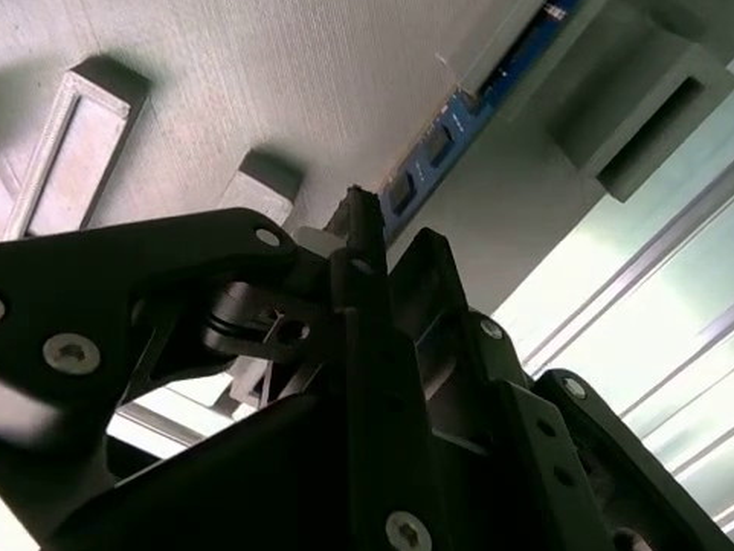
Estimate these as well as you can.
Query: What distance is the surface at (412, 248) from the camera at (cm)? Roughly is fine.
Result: 15
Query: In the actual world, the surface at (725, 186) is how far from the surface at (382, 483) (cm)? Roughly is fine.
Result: 15
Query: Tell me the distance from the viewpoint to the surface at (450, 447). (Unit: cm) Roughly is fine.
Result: 9
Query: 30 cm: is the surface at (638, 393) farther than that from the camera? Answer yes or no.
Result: No.
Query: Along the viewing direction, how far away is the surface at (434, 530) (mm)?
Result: 69
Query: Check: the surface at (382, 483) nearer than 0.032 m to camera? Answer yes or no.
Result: No.
